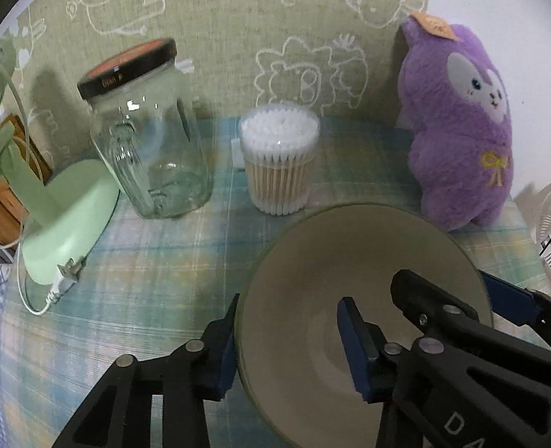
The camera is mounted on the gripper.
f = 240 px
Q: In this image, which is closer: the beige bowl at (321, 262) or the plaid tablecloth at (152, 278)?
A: beige bowl
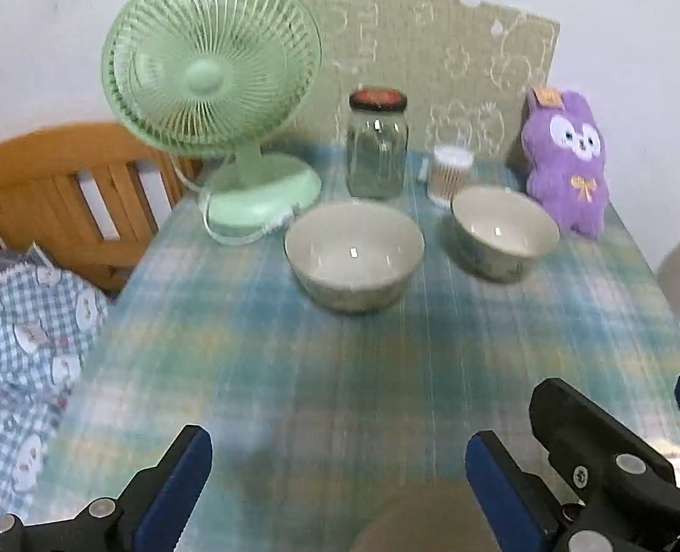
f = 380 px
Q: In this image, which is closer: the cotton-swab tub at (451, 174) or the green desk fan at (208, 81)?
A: green desk fan
